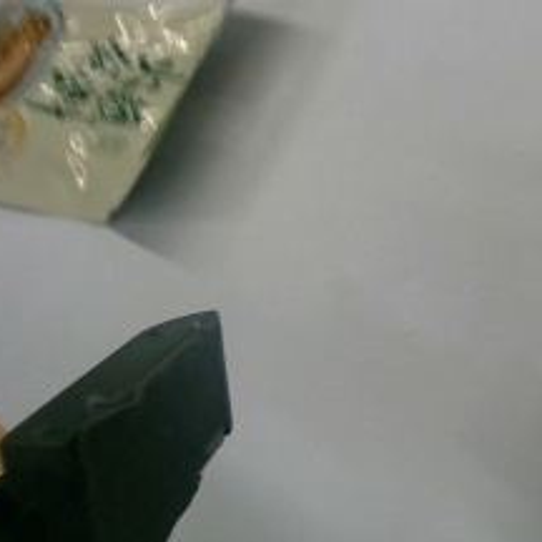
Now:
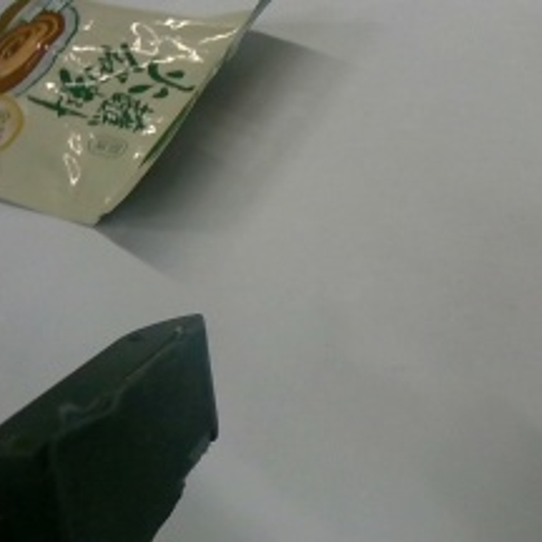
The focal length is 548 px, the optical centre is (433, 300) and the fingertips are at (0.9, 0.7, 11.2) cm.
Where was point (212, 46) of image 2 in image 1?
[196, 28]
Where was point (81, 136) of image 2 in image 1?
[82, 136]
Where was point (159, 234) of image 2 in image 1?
[167, 225]
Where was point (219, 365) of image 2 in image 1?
[233, 358]
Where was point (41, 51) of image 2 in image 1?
[30, 52]
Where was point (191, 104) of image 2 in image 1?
[182, 93]
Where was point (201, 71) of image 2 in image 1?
[190, 56]
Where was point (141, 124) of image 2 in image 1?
[138, 117]
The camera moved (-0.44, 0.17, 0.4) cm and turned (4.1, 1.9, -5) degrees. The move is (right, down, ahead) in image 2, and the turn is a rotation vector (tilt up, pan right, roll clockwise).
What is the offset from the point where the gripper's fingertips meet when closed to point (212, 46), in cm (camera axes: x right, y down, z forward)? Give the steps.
Same point in image 1: (196, 28)
Lens distortion: small
Corrected for the turn = (196, 28) rotated by (-4.1, -1.9, 5) degrees = (205, 52)
Disparity in x = 205 - 212 = -7 px, too small to triangulate
Depth ≈ 24.6 cm
Right of the camera = (x - centre x) * depth / focal length = (212 - 433) * 24.6 / 548 = -9.9 cm
Down from the camera = (y - centre y) * depth / focal length = (46 - 300) * 24.6 / 548 = -11.4 cm
From the fingertips = (right, down, depth) - fingertips = (-9.9, -11.4, 24.6) - (0.9, 0.7, 11.2) = (-10.8, -12.1, 13.4) cm
Between the fingers? no
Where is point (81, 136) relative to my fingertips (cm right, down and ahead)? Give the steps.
Same point in image 1: (82, 136)
Lens distortion: small
Corrected for the turn = (82, 136) rotated by (-4.1, -1.9, 5) degrees = (78, 144)
Disparity in y = 144 - 136 = 8 px, too small to triangulate
Depth ≈ 22.0 cm
Right of the camera ≈ -14.3 cm
Down from the camera ≈ -6.7 cm
From the fingertips = (right, down, depth) - fingertips = (-14.3, -6.7, 22.0) - (0.9, 0.7, 11.2) = (-15.2, -7.4, 10.8) cm
Between the fingers? no
